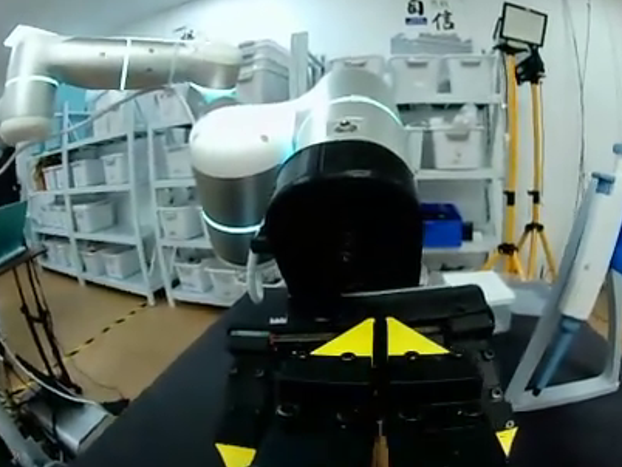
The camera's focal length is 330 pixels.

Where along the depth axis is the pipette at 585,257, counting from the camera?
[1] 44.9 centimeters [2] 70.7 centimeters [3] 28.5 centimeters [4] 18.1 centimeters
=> 4
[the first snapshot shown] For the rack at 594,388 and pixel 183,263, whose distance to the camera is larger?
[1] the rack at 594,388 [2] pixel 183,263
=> 2
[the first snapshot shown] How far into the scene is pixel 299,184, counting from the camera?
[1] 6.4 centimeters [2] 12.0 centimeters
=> 2
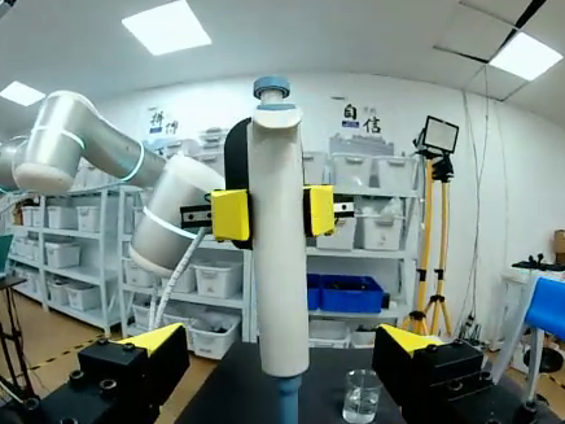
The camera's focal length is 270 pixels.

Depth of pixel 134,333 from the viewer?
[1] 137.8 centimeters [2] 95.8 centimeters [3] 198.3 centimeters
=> 3
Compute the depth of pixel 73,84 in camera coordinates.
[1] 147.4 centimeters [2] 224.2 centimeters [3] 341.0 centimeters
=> 2
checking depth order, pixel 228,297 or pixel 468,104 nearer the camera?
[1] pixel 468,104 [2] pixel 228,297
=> 2
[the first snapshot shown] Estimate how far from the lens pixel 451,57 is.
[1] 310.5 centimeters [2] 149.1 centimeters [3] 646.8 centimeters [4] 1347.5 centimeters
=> 2
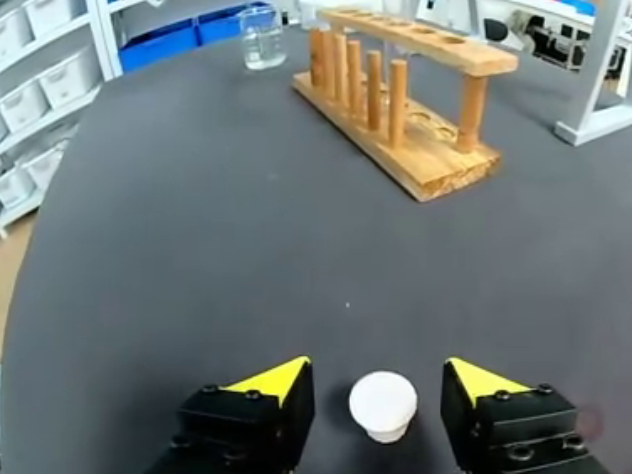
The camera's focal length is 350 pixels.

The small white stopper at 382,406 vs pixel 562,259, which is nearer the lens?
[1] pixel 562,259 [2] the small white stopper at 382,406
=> 2
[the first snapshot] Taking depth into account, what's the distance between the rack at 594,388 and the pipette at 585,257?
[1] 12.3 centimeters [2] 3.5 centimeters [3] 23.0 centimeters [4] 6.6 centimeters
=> 3
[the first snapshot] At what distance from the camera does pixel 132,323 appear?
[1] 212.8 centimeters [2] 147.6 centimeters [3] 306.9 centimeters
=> 1
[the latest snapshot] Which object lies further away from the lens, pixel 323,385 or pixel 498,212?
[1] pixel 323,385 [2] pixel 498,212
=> 2
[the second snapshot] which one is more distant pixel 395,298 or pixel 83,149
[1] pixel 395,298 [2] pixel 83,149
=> 1
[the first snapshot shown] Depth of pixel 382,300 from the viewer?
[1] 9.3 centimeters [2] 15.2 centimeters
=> 2
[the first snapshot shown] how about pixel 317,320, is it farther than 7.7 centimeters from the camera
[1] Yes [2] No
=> 1
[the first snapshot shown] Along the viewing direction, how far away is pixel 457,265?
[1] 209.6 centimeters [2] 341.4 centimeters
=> 1
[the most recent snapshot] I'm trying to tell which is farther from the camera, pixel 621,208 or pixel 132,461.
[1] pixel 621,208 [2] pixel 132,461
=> 1
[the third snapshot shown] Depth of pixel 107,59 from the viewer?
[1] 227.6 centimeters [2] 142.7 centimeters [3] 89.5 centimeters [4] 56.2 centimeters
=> 2
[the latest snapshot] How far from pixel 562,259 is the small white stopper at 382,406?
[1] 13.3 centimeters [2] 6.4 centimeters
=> 1
